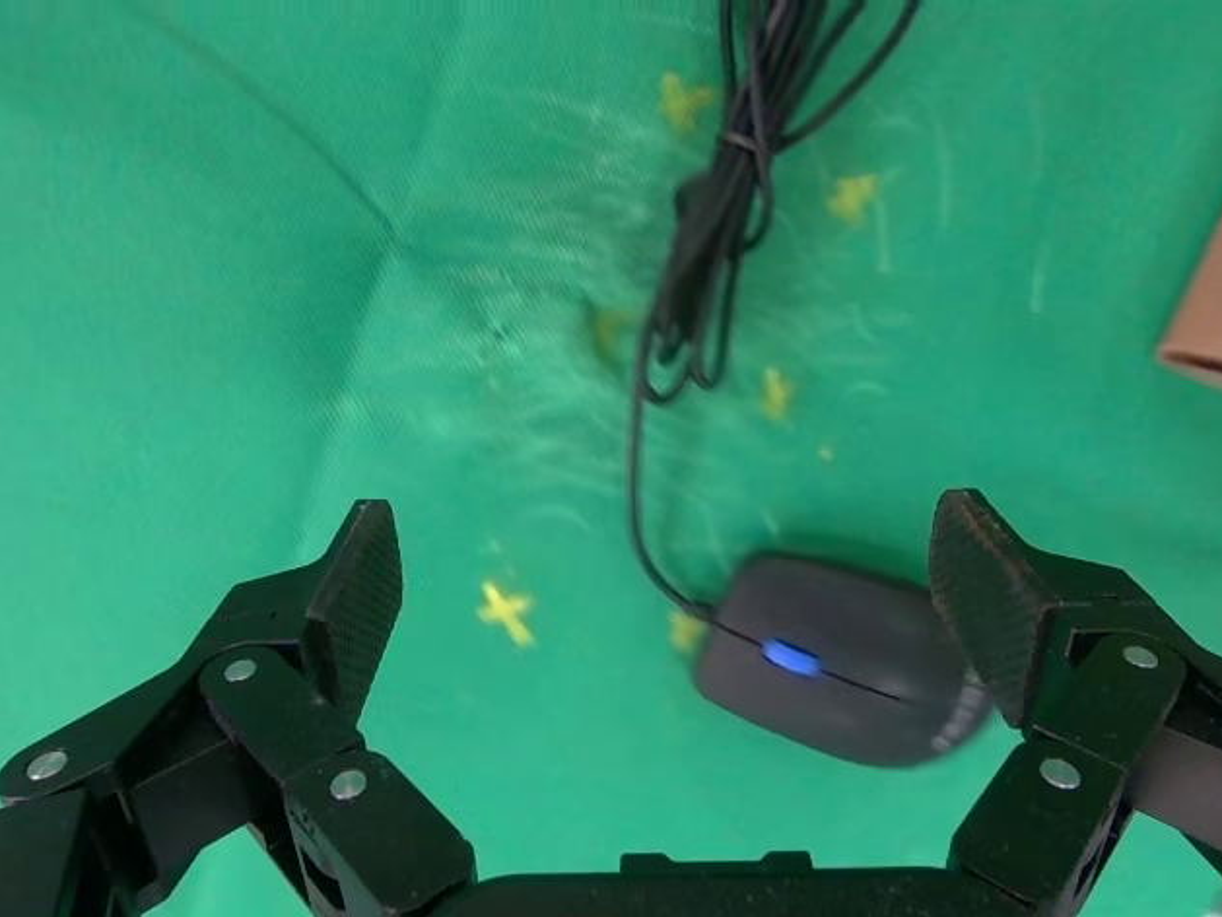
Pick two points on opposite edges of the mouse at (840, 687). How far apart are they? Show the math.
Physical size ≈ 6.1 cm
Edges: (821, 751), (875, 574)
Size in pixels = √((875 - 821)² + (751 - 574)²) = 185 px
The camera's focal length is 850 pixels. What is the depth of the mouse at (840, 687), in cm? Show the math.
Distance = focal length · physical size / size in pixels = 850 · 6.1 / 185 = 28.0 cm
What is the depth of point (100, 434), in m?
0.210
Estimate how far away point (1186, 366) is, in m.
0.275
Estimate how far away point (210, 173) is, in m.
0.198
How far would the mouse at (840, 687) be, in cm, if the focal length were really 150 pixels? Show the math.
Distance = focal length · physical size / size in pixels = 150 · 6.1 / 185 = 4.9 cm
